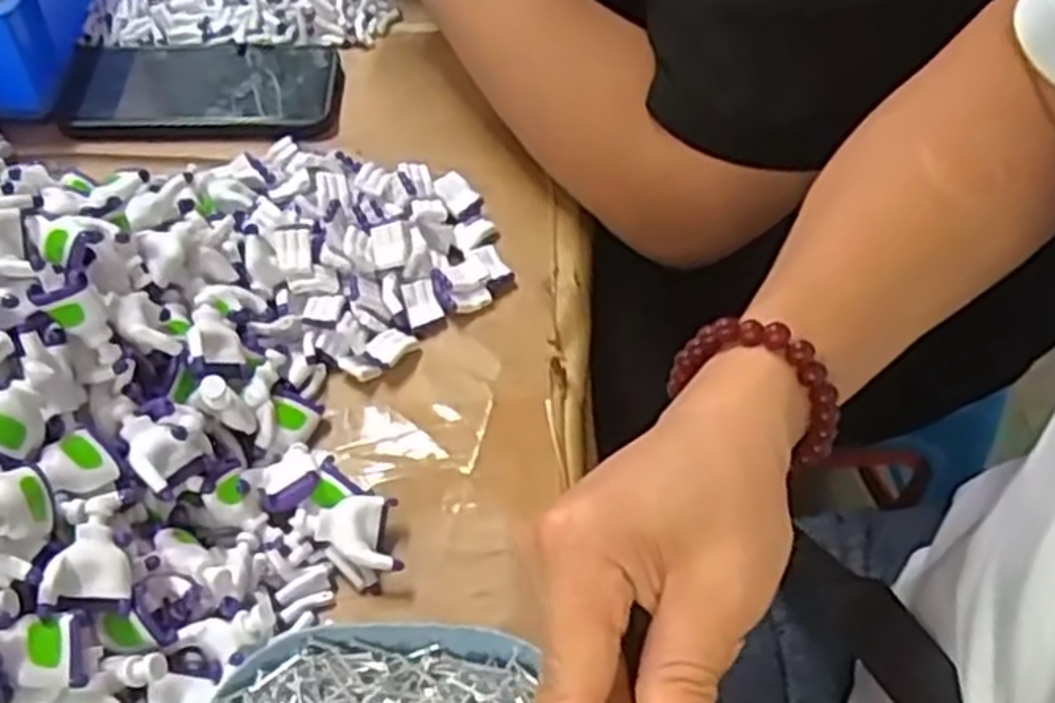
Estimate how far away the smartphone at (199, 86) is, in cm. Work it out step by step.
Edges: (61, 92), (341, 92)
Physical span parallel to the image plane ≈ 16.7 cm
Span in the image = 341 - 61 = 280 px
Focal length ≈ 960 px
Depth = focal length × physical span / span in the image = 960 × 16.7 / 280 = 57.3 cm
